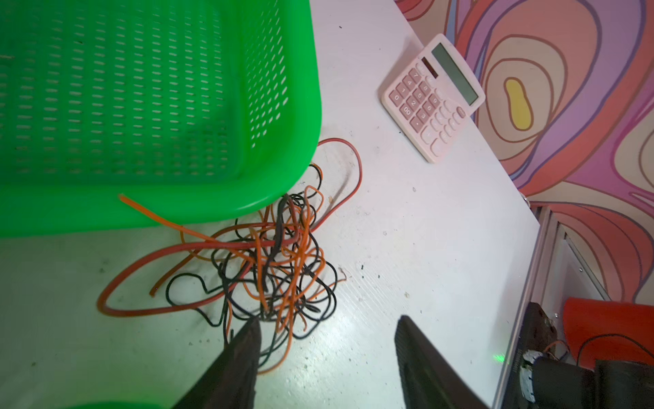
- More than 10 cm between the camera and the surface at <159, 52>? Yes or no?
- yes
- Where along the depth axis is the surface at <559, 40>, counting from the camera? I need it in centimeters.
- 32.6 cm
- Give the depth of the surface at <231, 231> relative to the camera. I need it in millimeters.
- 195 mm
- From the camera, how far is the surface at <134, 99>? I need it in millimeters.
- 179 mm
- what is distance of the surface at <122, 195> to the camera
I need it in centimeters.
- 9.2 cm
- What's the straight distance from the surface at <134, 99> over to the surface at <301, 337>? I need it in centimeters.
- 23.0 cm
